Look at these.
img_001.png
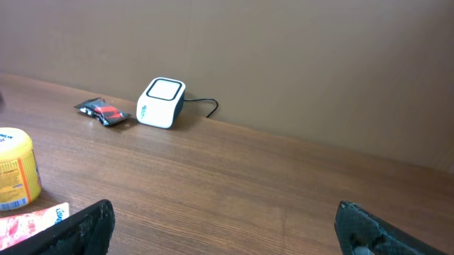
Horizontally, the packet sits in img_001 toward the left.
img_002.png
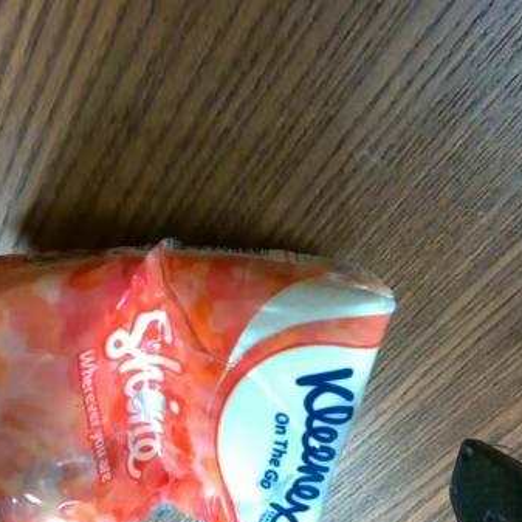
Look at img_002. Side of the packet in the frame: left.
